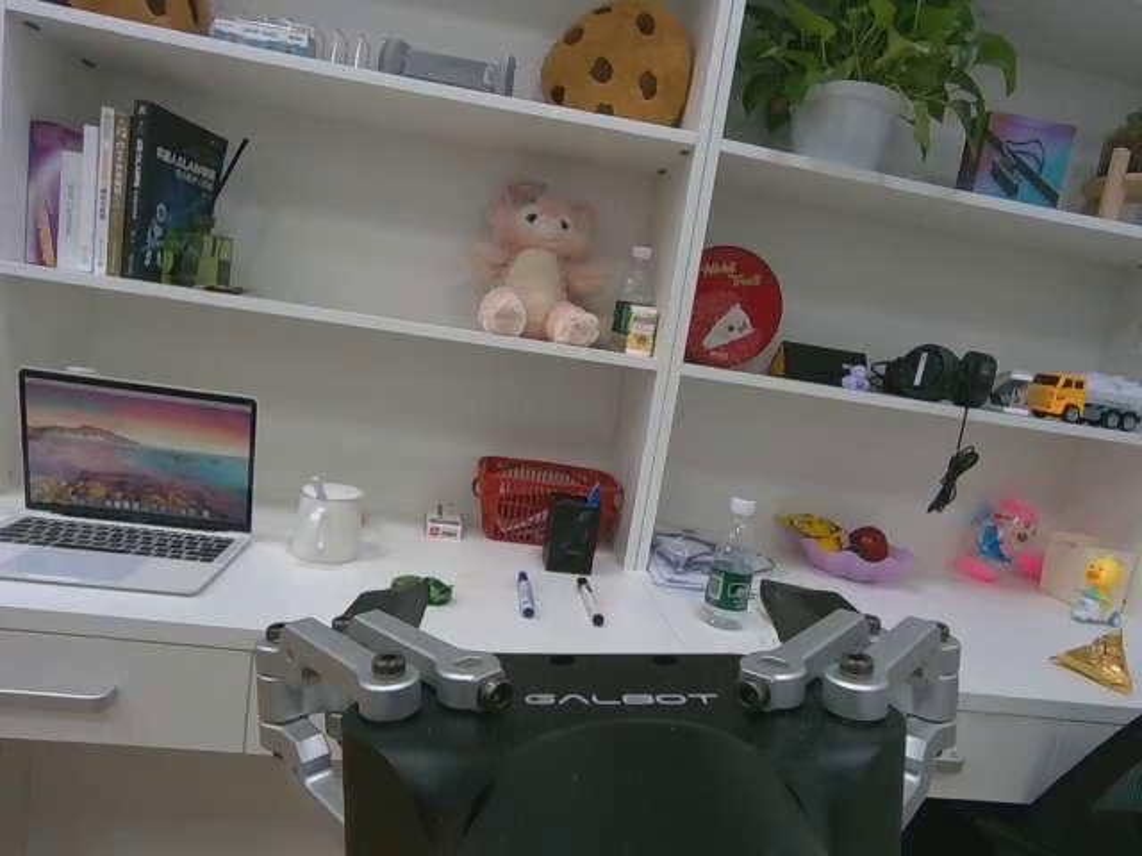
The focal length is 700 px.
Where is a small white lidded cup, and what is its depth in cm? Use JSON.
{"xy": [331, 521], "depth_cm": 95.3}
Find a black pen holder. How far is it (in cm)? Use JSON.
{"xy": [571, 532], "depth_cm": 107.1}
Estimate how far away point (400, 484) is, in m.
1.321
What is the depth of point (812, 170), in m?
1.082
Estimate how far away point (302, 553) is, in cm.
96.1
